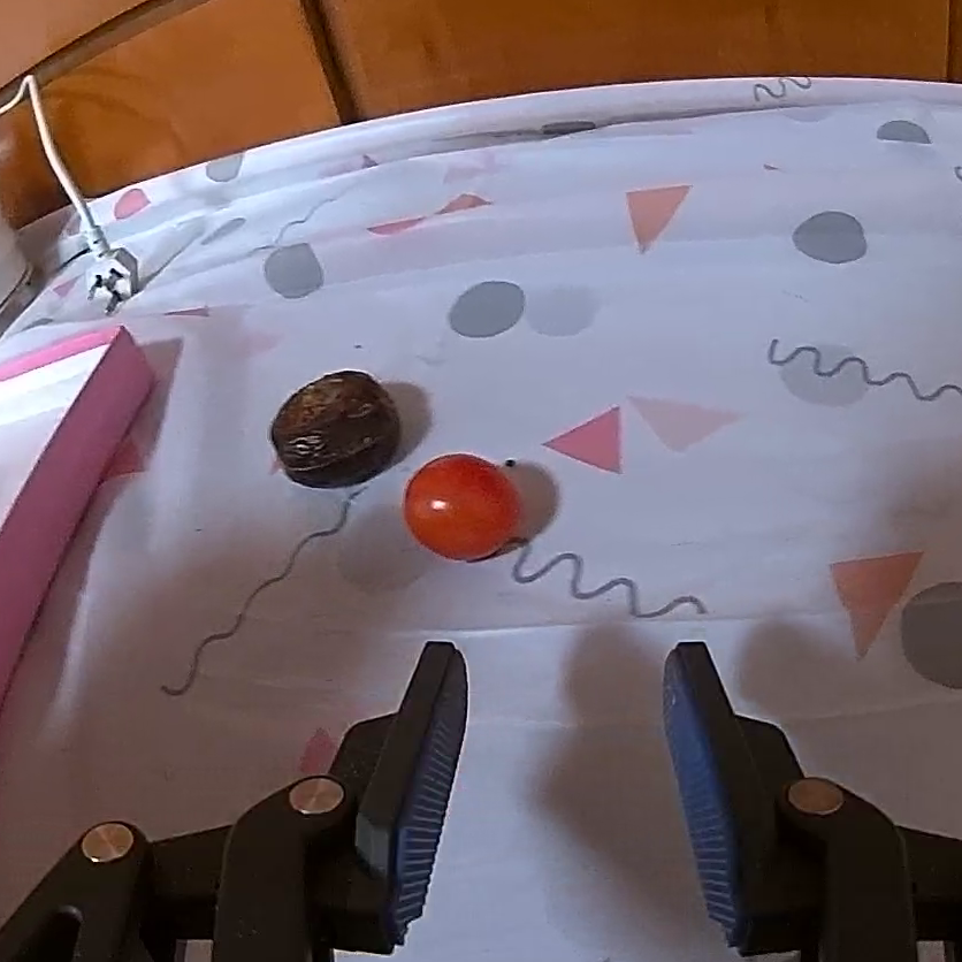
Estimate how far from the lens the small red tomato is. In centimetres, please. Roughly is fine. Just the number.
18

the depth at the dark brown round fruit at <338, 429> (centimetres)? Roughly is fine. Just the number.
21

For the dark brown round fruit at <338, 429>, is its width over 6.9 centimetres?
no

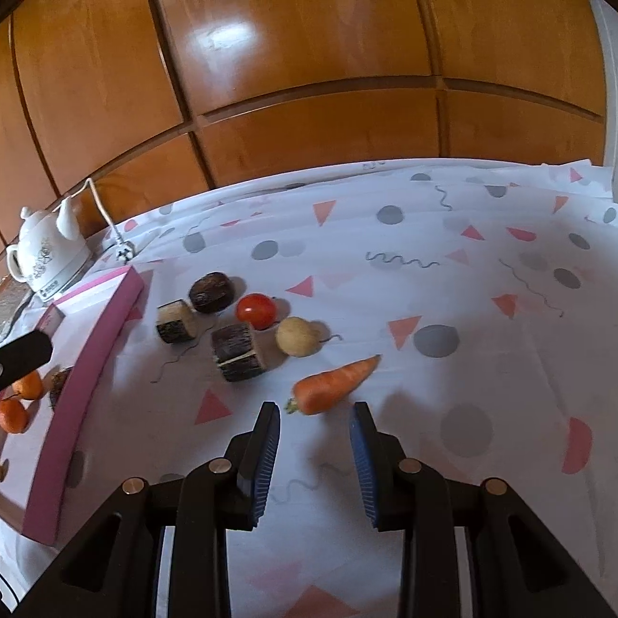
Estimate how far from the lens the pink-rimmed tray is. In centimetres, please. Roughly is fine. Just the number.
28

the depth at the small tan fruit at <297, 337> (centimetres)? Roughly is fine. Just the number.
18

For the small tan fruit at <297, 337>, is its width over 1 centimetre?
yes

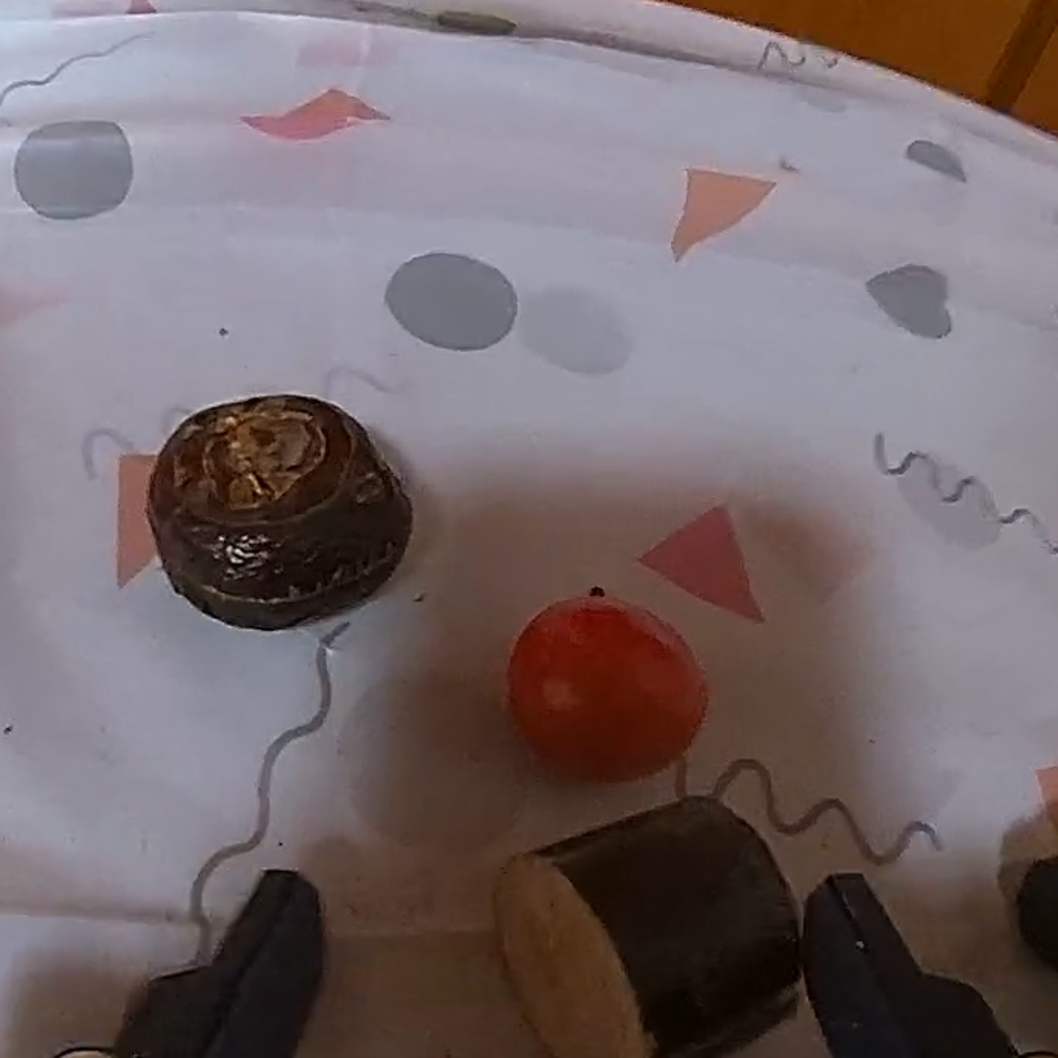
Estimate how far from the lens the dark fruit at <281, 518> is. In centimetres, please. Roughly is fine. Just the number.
14

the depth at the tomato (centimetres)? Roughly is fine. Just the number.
14

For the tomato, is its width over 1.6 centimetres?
yes

